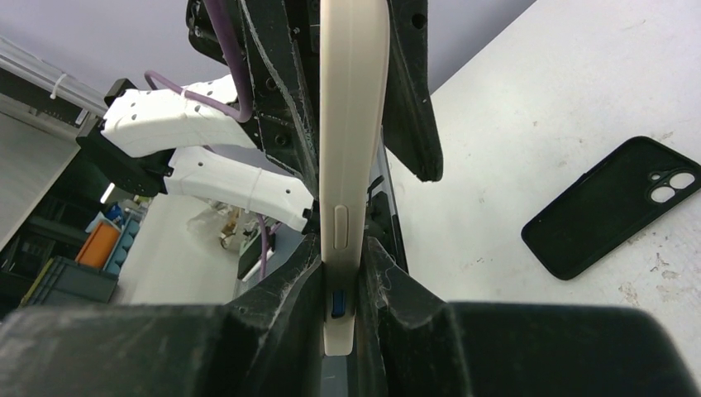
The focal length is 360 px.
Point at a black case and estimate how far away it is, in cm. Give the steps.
Location: (604, 208)
Edge pixels: (589, 171), (634, 234)
Apparent size = sqrt((634 - 589)^2 + (234 - 171)^2) = 77 px
Physical size ≈ 7.9 cm
Depth = focal length * physical size / apparent size = 360 * 7.9 / 77 = 36.9 cm
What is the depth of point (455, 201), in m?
0.511
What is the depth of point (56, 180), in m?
2.618
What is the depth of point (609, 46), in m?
0.428
